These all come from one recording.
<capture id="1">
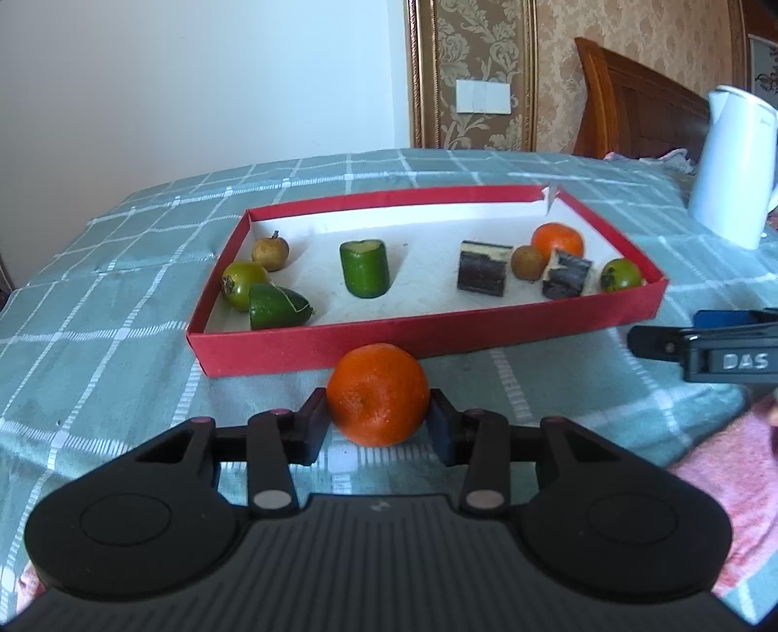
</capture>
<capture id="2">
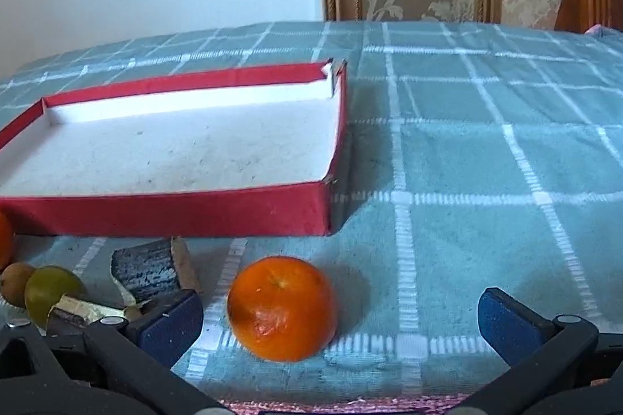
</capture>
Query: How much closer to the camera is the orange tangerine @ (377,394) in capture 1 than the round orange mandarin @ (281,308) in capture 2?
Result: 2.2 cm.
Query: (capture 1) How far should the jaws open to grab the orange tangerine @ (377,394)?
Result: 3.9 cm.
